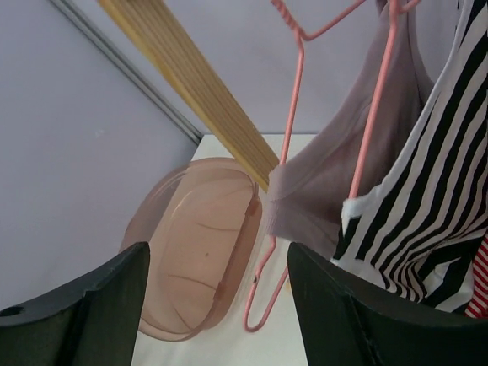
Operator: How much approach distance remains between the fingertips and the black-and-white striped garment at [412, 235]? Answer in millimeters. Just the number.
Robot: 85
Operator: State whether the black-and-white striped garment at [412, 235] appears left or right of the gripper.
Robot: right
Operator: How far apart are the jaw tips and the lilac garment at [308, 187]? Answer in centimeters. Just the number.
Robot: 14.6
